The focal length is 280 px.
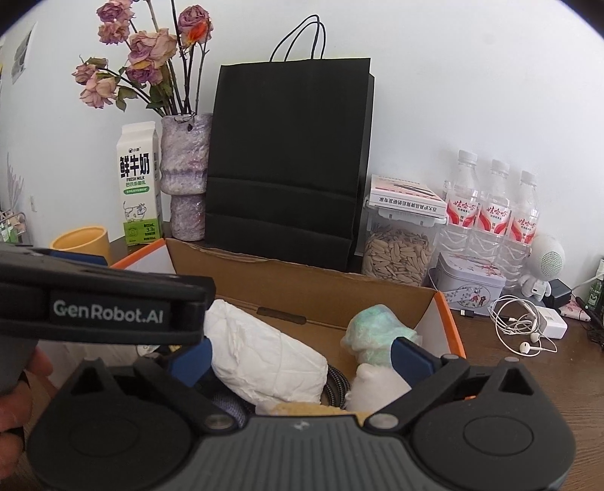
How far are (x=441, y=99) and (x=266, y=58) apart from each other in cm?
32.7

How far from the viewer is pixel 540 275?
1.202ft

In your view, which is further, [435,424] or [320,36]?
[320,36]

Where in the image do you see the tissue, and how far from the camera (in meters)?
(264, 362), 0.198 meters

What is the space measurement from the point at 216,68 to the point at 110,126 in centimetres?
41.1

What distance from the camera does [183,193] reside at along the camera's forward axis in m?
0.45

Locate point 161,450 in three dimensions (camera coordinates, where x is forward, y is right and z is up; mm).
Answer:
(42, -28, -35)

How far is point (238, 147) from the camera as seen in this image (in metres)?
0.40

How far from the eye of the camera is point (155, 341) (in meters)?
0.07

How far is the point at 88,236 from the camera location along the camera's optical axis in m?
0.33

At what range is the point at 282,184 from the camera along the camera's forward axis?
404 mm

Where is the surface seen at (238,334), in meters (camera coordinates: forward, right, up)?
(0.207, -0.049, -0.047)

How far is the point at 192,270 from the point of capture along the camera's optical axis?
331 millimetres

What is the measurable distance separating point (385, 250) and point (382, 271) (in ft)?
0.10

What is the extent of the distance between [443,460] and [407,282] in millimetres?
377

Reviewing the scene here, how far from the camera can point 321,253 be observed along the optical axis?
42.3 cm

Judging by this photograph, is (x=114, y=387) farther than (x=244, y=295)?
No
